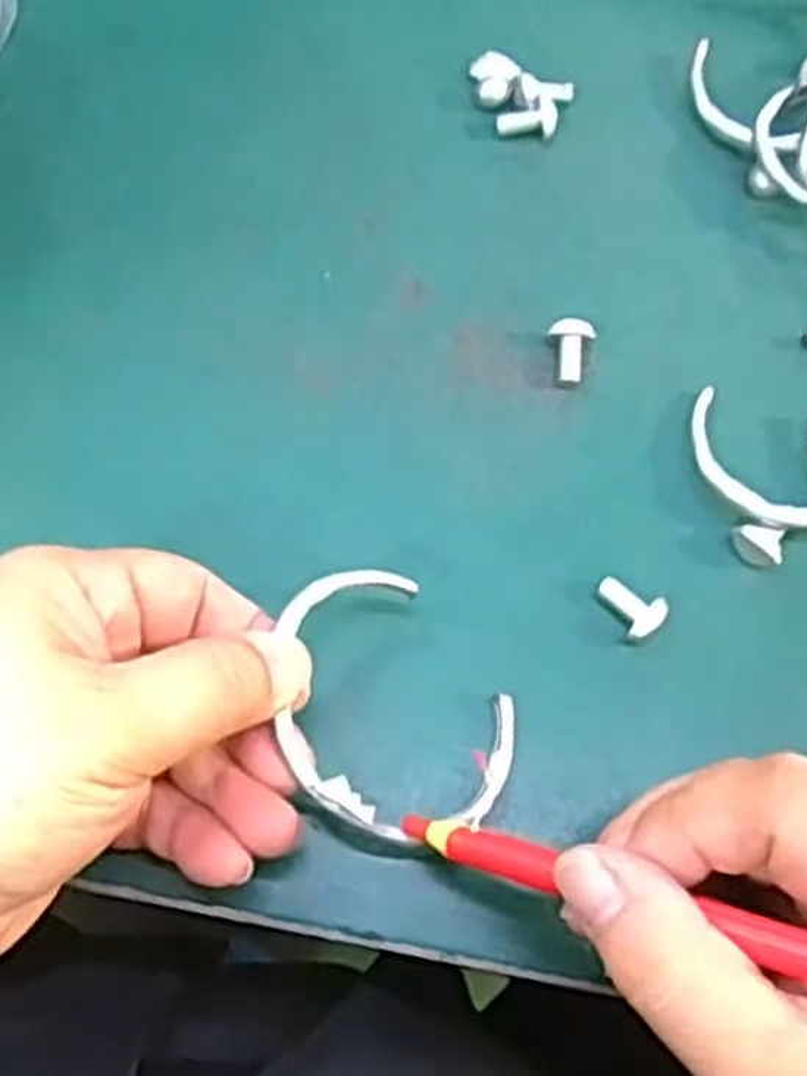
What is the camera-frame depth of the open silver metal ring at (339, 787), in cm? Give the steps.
Opposite edges: (394, 573), (396, 844)
Real size across the line of sight ≈ 6.4 cm
Size in pixels = √((396 - 394)² + (844 - 573)²) = 271 px
Focal length ≈ 1160 px
Distance = focal length · real size / size in pixels = 1160 · 6.4 / 271 = 27.4 cm
